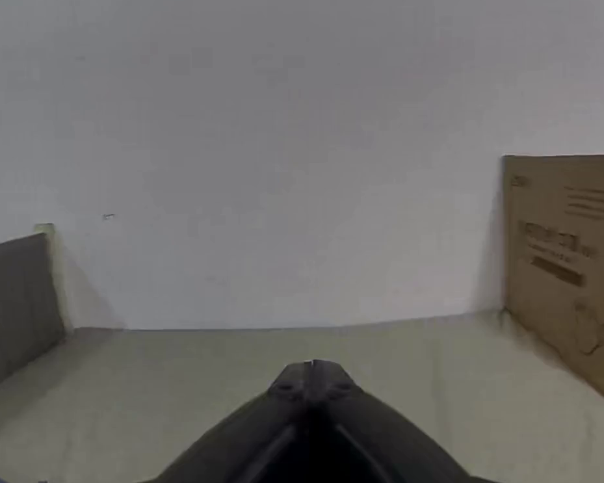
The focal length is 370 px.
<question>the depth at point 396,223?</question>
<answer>107.3cm.</answer>
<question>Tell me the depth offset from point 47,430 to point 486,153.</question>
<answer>42.5cm.</answer>
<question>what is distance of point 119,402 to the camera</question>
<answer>72.9cm.</answer>
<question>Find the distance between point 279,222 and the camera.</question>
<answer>108.5cm.</answer>
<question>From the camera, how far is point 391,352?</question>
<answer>91.5cm.</answer>
